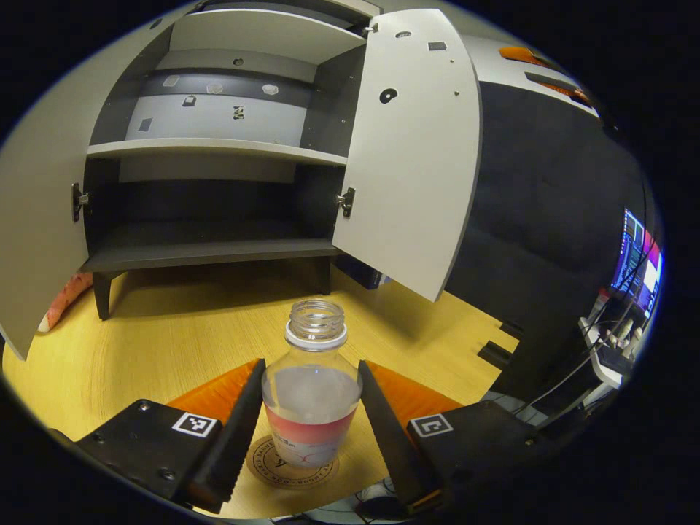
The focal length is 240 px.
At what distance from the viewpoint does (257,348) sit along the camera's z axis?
0.959 ft

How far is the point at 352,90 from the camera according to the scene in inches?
14.70

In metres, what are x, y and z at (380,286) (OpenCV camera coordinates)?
(0.076, 0.066, 0.572)

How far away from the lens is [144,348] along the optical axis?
20.8 cm

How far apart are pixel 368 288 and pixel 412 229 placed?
265 millimetres

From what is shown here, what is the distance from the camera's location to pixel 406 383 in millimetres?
114

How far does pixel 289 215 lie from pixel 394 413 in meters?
0.570

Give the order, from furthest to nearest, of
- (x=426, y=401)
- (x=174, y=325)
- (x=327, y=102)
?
(x=327, y=102), (x=174, y=325), (x=426, y=401)

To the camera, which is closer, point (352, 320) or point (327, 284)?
point (352, 320)

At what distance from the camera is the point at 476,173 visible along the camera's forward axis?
23.7cm

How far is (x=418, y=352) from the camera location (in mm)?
365

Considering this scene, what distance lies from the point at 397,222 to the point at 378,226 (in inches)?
1.41

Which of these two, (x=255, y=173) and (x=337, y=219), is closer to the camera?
(x=337, y=219)

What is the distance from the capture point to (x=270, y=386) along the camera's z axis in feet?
0.325

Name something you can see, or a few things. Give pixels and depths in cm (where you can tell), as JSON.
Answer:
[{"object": "cabinet", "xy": [213, 251], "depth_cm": 30.1}, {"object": "bottle", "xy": [312, 405], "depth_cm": 9.1}, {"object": "lit monitor", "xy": [637, 259]}, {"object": "round coaster", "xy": [286, 467]}]

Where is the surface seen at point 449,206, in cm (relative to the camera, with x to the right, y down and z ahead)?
(12.6, -7.7, 26.4)

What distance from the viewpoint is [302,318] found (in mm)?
100

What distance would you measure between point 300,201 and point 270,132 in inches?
9.71
